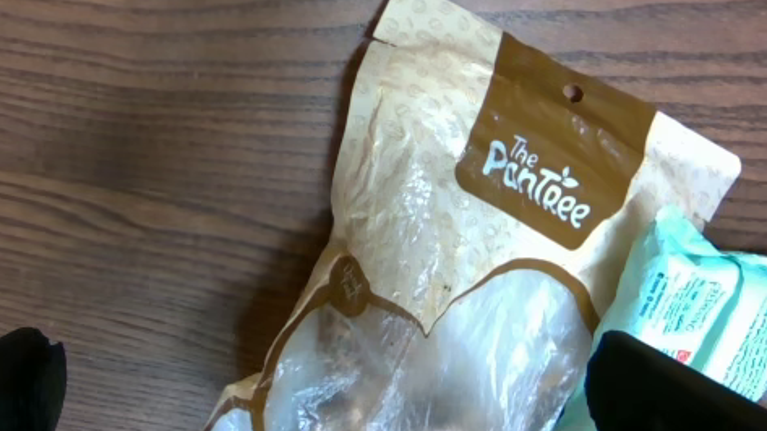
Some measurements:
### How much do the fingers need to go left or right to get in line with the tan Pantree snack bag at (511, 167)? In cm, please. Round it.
7 cm to the right.

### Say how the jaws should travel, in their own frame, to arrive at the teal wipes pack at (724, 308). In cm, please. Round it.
15 cm to the right, 5 cm down, 7 cm forward.

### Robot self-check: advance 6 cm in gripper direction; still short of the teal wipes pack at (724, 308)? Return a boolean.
True

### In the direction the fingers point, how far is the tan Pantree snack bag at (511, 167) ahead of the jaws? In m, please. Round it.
0.09 m.

